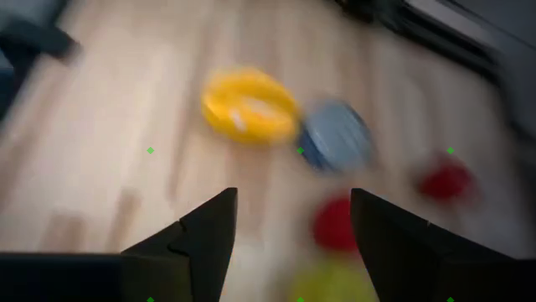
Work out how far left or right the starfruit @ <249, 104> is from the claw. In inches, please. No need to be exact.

Something like 1 in left.

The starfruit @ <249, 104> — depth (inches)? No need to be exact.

I'd say 10 in.

